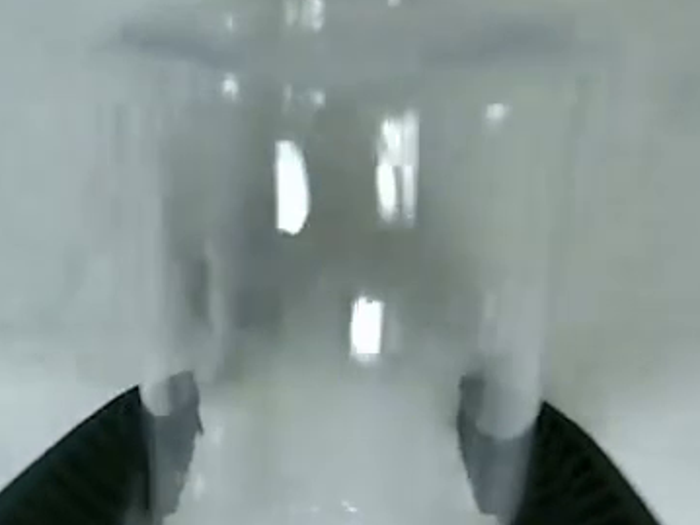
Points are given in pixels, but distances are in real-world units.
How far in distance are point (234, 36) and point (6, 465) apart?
0.280 feet

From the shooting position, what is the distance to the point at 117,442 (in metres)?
0.116

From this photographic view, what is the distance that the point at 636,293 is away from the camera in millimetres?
133

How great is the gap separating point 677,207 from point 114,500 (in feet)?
0.282

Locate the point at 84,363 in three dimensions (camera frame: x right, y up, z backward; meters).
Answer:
(-0.044, -0.017, -0.144)

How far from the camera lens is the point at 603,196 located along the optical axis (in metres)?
0.129

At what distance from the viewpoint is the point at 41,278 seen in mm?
138

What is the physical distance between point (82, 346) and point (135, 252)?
0.019 metres

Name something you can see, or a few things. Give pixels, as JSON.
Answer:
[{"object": "clear topless bottle", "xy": [342, 213]}]

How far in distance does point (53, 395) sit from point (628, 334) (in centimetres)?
9.3

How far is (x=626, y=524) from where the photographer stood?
0.101m

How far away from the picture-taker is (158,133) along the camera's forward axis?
133 mm

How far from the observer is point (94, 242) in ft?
0.448

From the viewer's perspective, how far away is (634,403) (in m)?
0.139

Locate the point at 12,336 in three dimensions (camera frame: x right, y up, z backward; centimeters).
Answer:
(-5.6, -1.2, -14.2)
